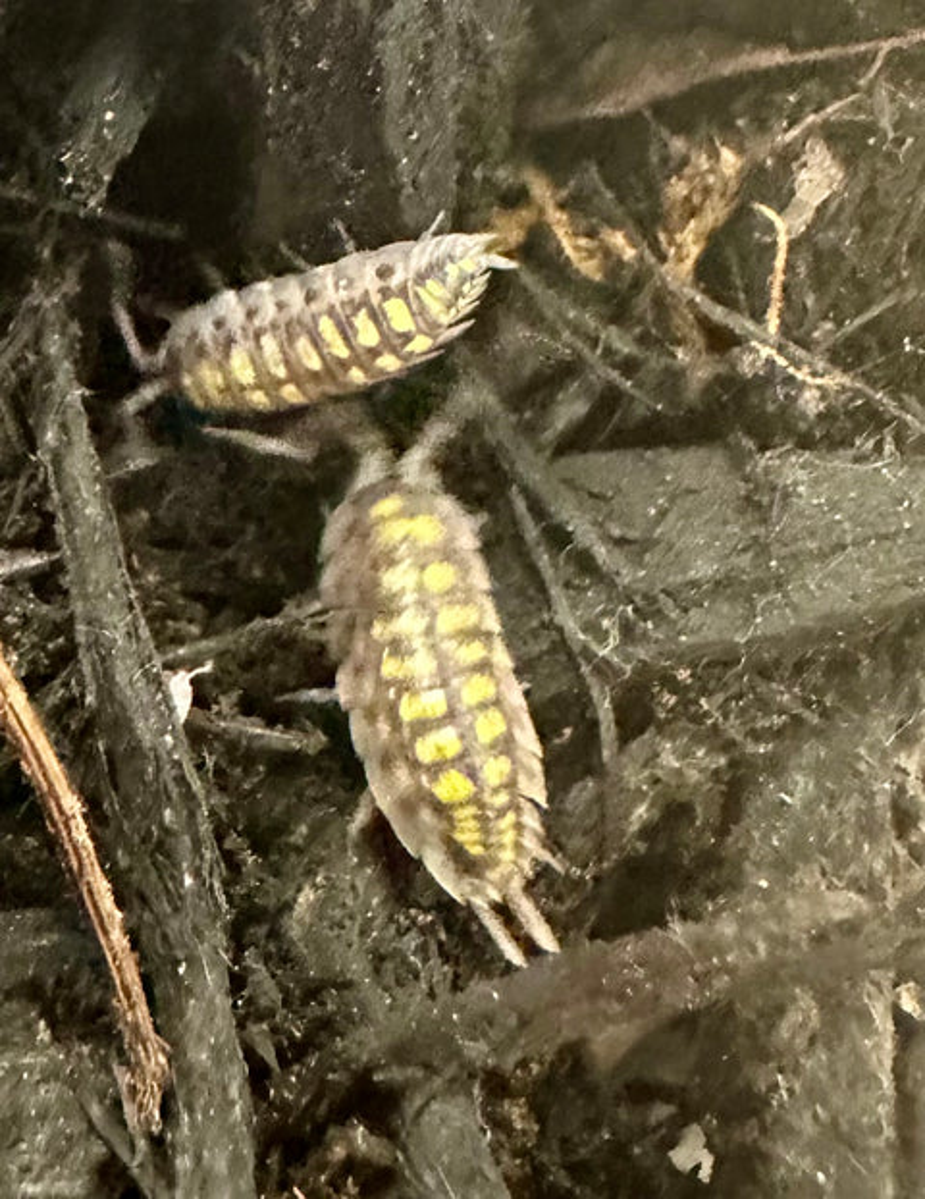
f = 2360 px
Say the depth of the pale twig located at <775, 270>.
Along the camera's viewing axis, the pale twig located at <775, 270> is 78 millimetres out.
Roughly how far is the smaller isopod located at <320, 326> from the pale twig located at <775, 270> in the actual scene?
The smaller isopod located at <320, 326> and the pale twig located at <775, 270> are 16 millimetres apart.
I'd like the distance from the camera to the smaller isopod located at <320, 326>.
The range from the camera to the smaller isopod located at <320, 326> is 74 millimetres.
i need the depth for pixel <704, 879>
Pixel <704, 879> has a depth from the camera of 80 millimetres.
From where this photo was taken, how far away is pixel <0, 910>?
The z-distance from the camera to pixel <0, 910> is 75 millimetres.
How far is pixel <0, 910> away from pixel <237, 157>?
Going straight from pixel <0, 910> to pixel <237, 157> covers 25 millimetres.
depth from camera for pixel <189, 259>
Relative to the camera, pixel <189, 259> sits at a depth of 75 millimetres.
